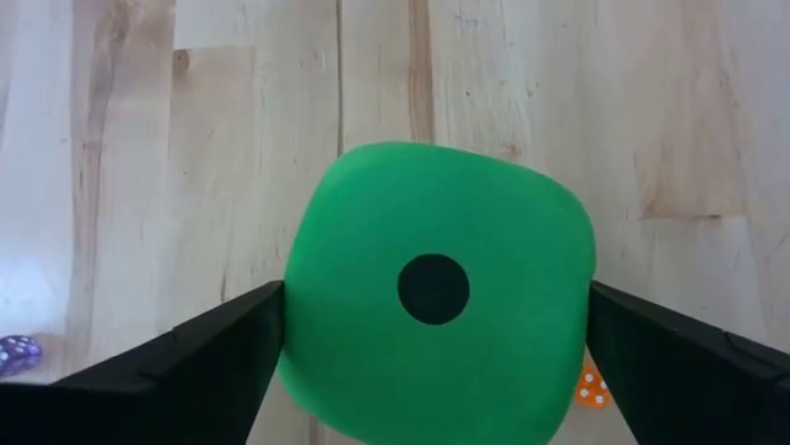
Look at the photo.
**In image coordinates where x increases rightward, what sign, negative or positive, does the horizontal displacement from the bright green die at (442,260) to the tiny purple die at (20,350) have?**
Negative

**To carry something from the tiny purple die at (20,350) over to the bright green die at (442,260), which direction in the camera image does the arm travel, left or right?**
Right

